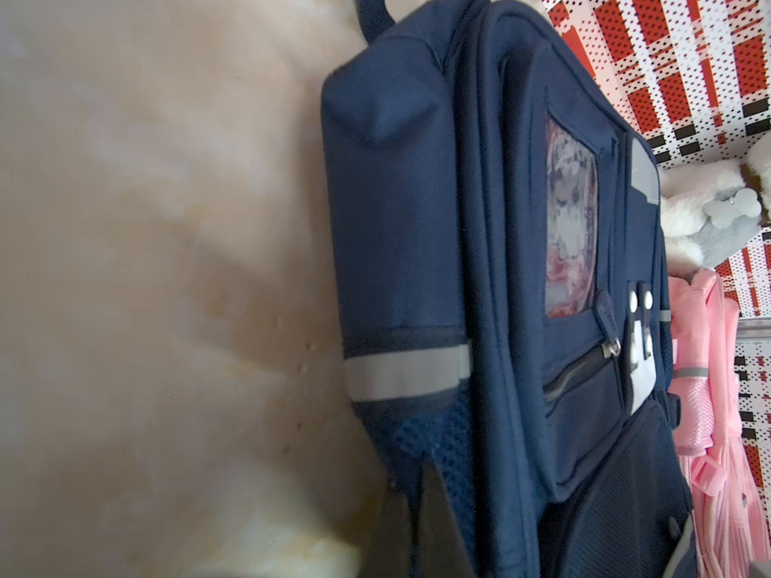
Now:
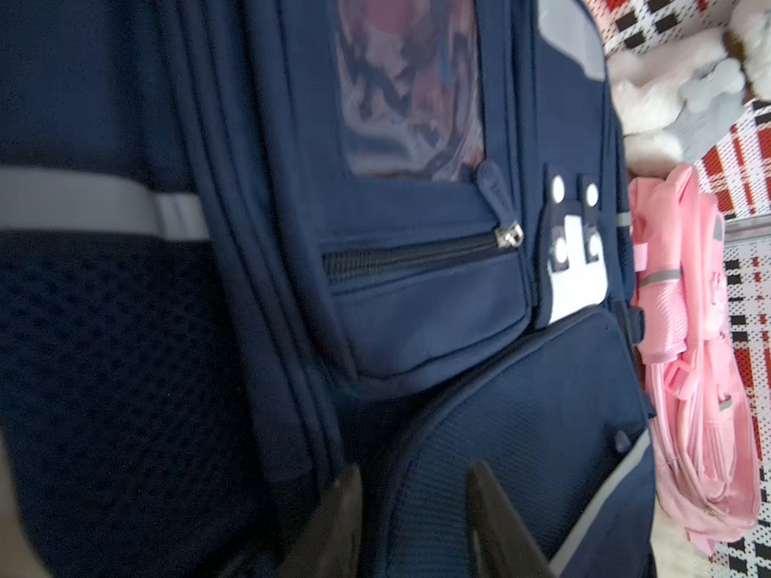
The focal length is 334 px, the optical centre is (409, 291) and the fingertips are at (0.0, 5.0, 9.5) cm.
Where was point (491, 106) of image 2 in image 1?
[601, 244]
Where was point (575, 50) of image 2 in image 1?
[644, 186]
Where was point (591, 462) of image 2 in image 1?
[655, 545]
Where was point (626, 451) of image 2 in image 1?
[678, 536]
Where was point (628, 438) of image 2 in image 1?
[678, 524]
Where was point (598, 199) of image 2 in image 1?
[651, 304]
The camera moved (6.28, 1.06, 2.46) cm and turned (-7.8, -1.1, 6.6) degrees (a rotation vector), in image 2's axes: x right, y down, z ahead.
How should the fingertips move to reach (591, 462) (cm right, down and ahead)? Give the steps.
Same point in image 1: (655, 545)
Lens distortion: small
Corrected for the turn = (655, 545) rotated by (7.8, 1.1, -6.6) degrees = (668, 456)
Disparity in x = 668 - 591 = 77 px
Pixels from centre = 668 - 409 = 259 px
Depth = (focal length * move right - pixels from centre * move ahead) / disparity = (334 * 6.28 - 259 * 2.46) / 77 = (2097.52 - 637.14) / 77 = 1460.38 / 77 = 19.0 cm
Right of the camera: about 10.3 cm
Down from the camera: about 9.1 cm
From the fingertips = (right, down, depth) - fingertips = (10.3, 9.1, 19.0) - (0.0, 5.0, 9.5) = (10.3, 4.1, 9.5) cm
Between the fingers? no
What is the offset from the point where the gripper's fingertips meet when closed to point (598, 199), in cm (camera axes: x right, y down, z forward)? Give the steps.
Same point in image 1: (651, 304)
Lens distortion: small
Corrected for the turn = (651, 304) rotated by (7.8, 1.1, -6.6) degrees = (661, 229)
Disparity in x = 661 - 598 = 63 px
Pixels from centre = 661 - 409 = 252 px
Depth = (focal length * move right - pixels from centre * move ahead) / disparity = (334 * 6.28 - 252 * 2.46) / 63 = (2097.52 - 619.92) / 63 = 1477.6 / 63 = 23.5 cm
Right of the camera: about 13.3 cm
Down from the camera: about -6.1 cm
From the fingertips = (right, down, depth) - fingertips = (13.3, -6.1, 23.5) - (0.0, 5.0, 9.5) = (13.3, -11.1, 14.0) cm
Between the fingers? no
